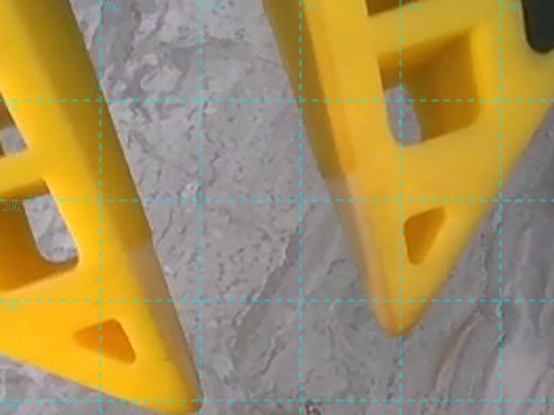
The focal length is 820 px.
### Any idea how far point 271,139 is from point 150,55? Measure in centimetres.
4.9

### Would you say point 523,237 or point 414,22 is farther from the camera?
point 523,237

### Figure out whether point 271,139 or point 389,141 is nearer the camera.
point 389,141

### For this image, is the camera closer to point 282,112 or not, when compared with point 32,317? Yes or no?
No.

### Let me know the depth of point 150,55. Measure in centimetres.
27.4

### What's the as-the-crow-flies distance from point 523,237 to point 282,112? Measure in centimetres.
8.8

